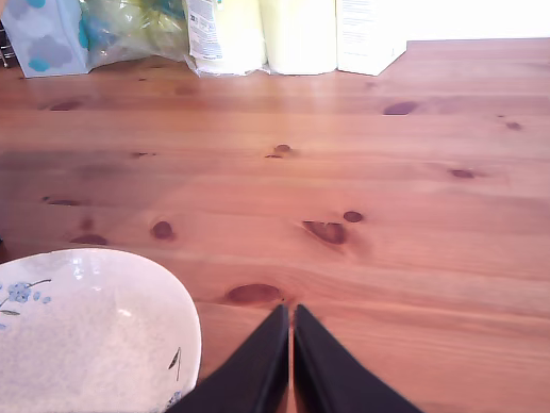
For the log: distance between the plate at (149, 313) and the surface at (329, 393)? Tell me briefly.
Looks like 220 mm.
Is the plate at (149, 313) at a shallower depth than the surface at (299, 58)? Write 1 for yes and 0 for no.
1
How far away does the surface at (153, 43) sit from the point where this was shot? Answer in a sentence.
It's 681 mm away.
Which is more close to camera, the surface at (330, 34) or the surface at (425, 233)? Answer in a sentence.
The surface at (425, 233) is nearer the lens.
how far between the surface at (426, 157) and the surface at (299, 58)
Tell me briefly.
Straight line: 252 mm.
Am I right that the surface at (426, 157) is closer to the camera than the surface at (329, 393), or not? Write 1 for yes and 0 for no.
0
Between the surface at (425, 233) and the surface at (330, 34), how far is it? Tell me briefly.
Estimated: 343 mm.
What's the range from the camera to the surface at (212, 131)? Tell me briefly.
518 mm, roughly.
